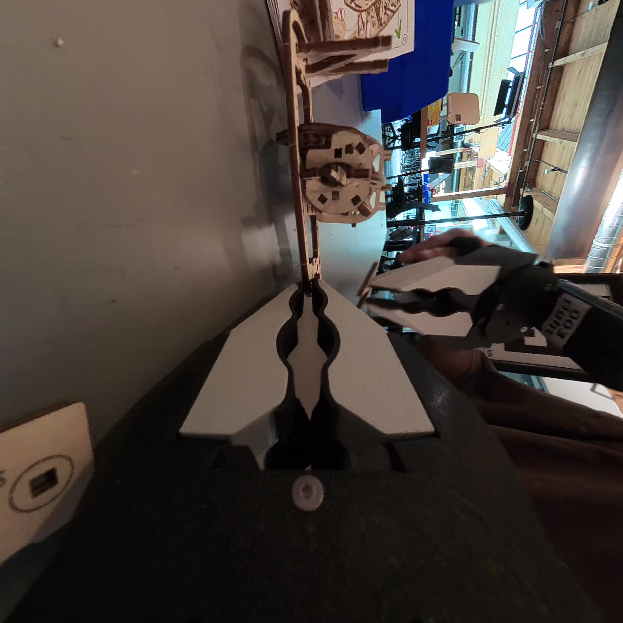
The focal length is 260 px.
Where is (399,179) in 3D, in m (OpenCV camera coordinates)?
(1.352, -2.019, 4.010)

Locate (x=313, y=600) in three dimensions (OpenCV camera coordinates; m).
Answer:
(0.000, 0.042, 0.038)

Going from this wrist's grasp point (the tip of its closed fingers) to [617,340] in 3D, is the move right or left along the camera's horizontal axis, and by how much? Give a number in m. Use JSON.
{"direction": "right", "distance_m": 0.192}

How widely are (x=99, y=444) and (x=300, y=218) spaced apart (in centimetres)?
11.1

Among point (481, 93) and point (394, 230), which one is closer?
point (394, 230)

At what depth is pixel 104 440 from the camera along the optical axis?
66 mm

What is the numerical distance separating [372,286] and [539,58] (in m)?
7.908

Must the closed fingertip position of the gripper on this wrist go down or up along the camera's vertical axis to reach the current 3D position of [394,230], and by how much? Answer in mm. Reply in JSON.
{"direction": "up", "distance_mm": 1174}

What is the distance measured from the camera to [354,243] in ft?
1.053

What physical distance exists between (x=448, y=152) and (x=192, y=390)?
17.115ft

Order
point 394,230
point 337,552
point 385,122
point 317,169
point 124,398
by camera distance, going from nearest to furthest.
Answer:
1. point 337,552
2. point 124,398
3. point 317,169
4. point 385,122
5. point 394,230

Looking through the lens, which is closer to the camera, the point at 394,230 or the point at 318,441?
the point at 318,441

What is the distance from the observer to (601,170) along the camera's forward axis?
9.921ft

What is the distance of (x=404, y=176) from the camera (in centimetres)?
409.4

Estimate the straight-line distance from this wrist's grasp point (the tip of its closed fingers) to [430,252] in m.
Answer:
0.131

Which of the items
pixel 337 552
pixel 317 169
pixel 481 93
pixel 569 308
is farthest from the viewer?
pixel 481 93

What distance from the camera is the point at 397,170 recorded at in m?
4.173

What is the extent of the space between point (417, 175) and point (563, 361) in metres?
4.356

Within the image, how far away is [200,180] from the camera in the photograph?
0.094 meters

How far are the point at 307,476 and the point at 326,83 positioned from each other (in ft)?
0.896

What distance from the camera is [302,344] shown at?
0.181 m

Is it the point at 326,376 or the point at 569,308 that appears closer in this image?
the point at 326,376

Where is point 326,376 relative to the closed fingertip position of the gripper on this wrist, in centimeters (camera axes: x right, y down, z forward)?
(0.5, 3.4, -7.4)

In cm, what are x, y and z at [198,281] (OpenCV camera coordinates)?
(-4.1, -1.1, 9.4)

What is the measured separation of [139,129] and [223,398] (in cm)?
7.9

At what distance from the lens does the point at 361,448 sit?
70mm

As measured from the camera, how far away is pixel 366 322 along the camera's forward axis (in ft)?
0.340
